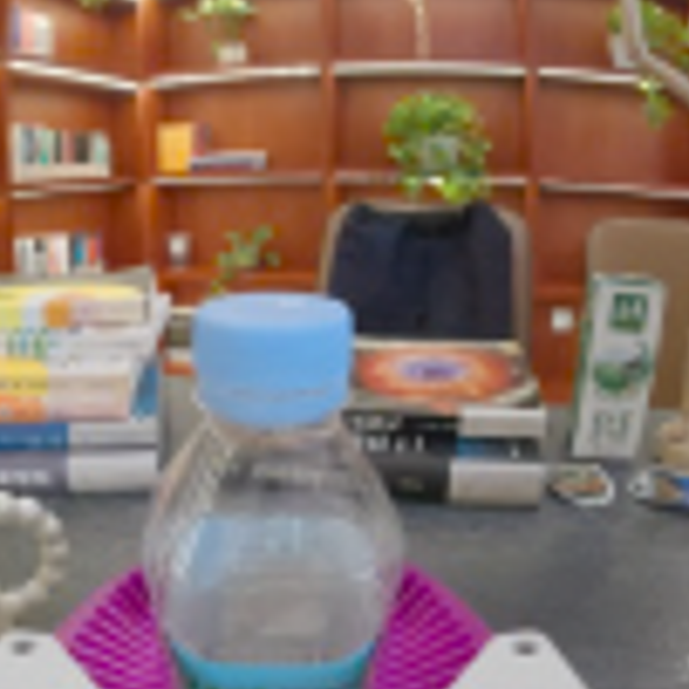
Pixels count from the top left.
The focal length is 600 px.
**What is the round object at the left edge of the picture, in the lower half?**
It is a ring of pale beads that looks like a bracelet.

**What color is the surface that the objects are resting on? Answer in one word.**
Grey

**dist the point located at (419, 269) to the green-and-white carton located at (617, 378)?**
Close to 626 millimetres.

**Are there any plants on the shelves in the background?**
Yes, there are several.

